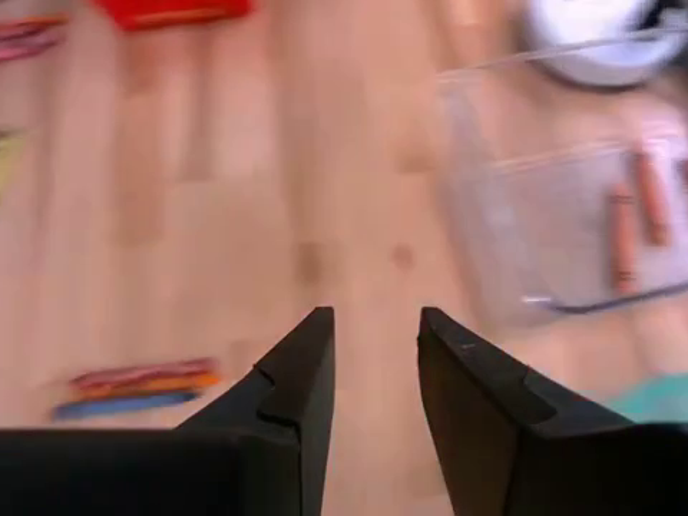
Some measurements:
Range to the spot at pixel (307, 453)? About 0.062 meters from the camera.
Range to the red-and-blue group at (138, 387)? About 0.293 meters from the camera.
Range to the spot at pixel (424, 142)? About 0.373 meters from the camera.
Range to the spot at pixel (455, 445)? About 0.083 meters from the camera.
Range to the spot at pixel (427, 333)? About 0.096 meters from the camera.
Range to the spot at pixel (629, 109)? About 0.385 meters from the camera.
